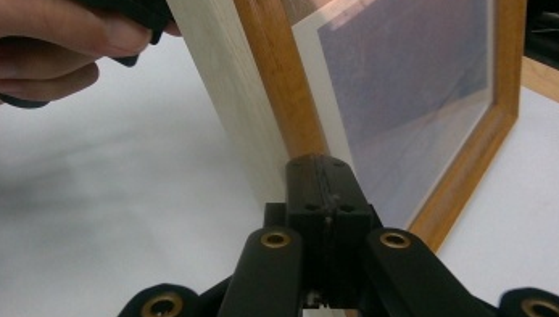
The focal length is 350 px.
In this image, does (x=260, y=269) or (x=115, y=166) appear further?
(x=115, y=166)

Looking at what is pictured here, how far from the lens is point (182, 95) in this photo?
0.324 meters

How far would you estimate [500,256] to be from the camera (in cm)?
21.6

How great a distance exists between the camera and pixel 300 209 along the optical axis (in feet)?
0.263

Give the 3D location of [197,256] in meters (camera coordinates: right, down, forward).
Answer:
(-0.051, 0.061, 0.214)

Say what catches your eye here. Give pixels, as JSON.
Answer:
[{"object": "glossy pane", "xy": [413, 79]}]

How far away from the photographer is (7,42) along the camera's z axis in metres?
0.146

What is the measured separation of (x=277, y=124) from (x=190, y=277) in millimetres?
140

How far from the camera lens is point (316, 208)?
0.082m

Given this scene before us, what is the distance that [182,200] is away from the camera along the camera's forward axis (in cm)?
24.3

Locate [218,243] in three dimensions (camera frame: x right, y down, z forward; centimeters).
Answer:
(-3.9, 5.4, 22.0)

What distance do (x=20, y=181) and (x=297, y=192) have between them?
0.834 ft

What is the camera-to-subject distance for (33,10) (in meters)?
0.123

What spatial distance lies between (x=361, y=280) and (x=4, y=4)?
0.481ft

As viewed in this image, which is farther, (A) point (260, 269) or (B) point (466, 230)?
(B) point (466, 230)

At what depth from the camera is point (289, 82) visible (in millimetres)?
103

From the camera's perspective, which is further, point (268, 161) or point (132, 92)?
point (132, 92)

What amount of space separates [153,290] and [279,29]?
0.073m
